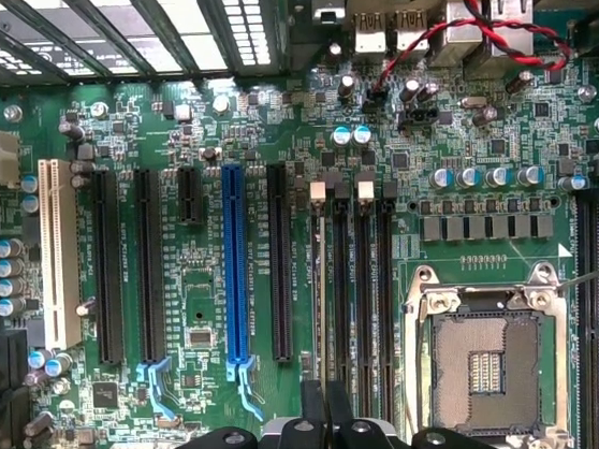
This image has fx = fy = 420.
1. From the camera, how far is the ram at column 319, row 286 in mm?
199
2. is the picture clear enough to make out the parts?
yes, it's brightly lit and the larger parts are clear, though the fine print is a bit soft.
3. Work out how far the surface at column 18, row 344 is from the open CPU socket at column 484, row 371. (Unit: mm)
221
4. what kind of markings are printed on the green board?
it's covered in small white printed text and outlines around the parts.
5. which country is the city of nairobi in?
kenya
6. Tell me the distance from the viewpoint to the surface at column 429, row 91. (Unit: mm)
189
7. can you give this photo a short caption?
robot gripper over a computer motherboard
